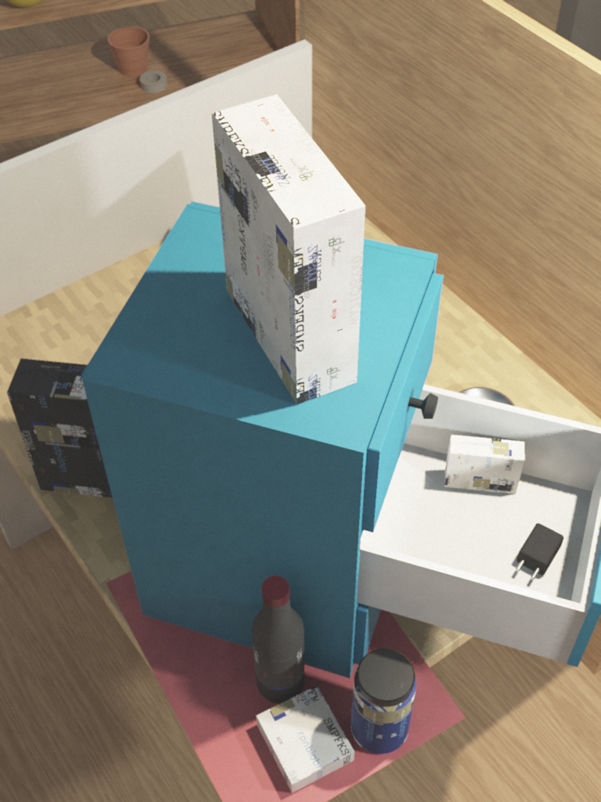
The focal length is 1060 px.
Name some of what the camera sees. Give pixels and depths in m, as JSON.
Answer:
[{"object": "jar", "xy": [383, 700], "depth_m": 1.143}, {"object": "bottle", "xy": [278, 644], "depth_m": 1.183}]

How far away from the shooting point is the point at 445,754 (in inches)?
73.37

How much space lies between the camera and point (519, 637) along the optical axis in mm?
1142

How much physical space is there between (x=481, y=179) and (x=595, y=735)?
101.4 centimetres

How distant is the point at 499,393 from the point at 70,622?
0.97 metres

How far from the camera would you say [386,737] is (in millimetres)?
1210

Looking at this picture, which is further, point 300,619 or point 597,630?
point 597,630

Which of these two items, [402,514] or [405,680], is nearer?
[405,680]

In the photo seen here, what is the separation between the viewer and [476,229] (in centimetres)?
161.2

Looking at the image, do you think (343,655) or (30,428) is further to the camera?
(30,428)

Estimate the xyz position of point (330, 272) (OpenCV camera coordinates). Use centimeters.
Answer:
(2.5, -10.7, 88.0)

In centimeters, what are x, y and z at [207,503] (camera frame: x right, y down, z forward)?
(-9.8, 10.8, 111.2)

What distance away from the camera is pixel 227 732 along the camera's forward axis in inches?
50.12

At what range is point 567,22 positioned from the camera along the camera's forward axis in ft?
6.78

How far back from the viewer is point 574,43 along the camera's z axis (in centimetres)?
209.8

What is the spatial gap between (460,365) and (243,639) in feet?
1.88

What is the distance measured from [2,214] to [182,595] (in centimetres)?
67.6

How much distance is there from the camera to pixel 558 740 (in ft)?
6.16
